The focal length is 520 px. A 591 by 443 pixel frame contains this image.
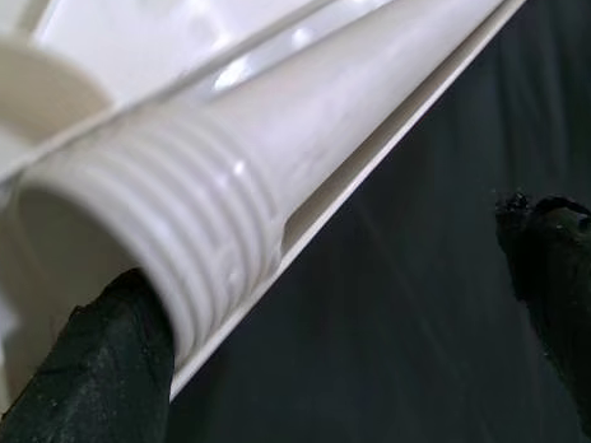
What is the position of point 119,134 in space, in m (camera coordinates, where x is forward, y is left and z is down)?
(0.084, 0.029, -0.014)

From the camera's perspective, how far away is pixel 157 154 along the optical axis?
8.0cm

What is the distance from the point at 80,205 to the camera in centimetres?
7.6

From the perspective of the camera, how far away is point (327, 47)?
13.0 cm

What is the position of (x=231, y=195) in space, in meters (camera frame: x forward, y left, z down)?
(0.085, 0.011, -0.004)

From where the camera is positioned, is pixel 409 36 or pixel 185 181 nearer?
pixel 185 181

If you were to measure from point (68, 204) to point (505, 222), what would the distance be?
0.08 metres

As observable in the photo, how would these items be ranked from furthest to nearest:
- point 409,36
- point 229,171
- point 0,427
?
1. point 409,36
2. point 229,171
3. point 0,427

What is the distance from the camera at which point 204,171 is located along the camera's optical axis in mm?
82

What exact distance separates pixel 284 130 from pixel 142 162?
33 millimetres

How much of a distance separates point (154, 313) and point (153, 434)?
18mm

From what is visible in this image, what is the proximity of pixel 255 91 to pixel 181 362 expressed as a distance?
56 millimetres

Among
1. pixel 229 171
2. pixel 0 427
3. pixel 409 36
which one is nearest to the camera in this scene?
pixel 0 427

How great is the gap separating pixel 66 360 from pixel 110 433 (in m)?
0.01

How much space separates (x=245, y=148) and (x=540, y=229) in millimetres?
53

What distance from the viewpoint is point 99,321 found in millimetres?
73

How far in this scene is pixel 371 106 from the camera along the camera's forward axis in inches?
5.19

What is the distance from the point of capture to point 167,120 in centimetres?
8.7

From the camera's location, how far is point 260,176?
0.09m

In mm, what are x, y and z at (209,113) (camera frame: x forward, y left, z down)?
(94, 16, -20)

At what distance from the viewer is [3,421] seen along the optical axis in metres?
0.06

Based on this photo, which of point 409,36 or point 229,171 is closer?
point 229,171
